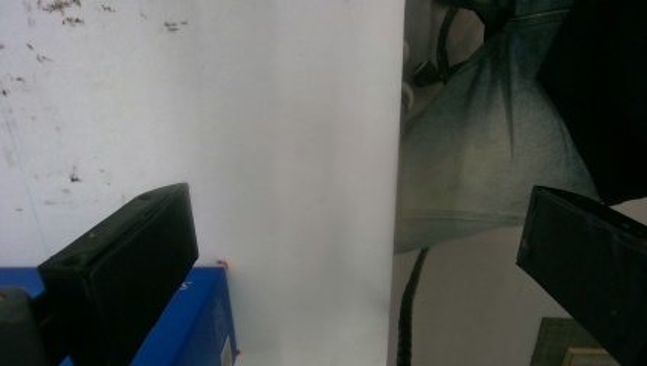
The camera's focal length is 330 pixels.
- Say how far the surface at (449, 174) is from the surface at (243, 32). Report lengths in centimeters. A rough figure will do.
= 27
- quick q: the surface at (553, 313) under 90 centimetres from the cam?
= nope
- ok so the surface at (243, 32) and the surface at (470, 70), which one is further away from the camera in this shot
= surface at (470, 70)
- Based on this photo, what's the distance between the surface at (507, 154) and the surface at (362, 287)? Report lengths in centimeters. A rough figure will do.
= 22
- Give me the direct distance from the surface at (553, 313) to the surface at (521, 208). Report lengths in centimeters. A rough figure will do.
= 98
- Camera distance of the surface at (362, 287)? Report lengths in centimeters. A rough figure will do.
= 29
